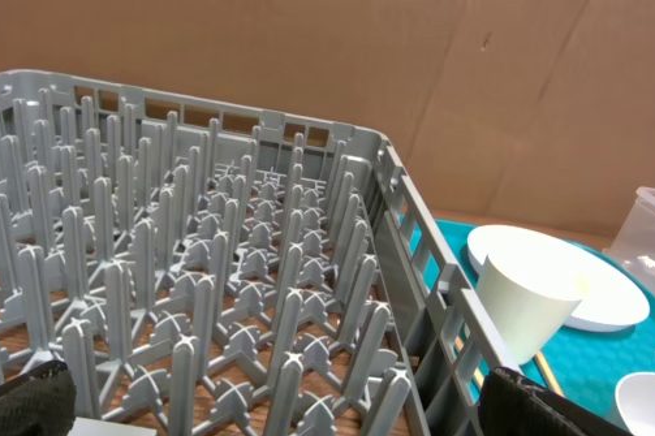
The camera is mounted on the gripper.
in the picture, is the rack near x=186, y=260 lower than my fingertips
No

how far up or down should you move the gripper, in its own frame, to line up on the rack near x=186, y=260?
Down: 122 mm

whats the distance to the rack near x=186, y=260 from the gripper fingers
309 mm

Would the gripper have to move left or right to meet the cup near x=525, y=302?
Right

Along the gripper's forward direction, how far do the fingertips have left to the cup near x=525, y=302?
185 mm

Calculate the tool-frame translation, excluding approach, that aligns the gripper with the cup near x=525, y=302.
Right: 182 mm, down: 108 mm

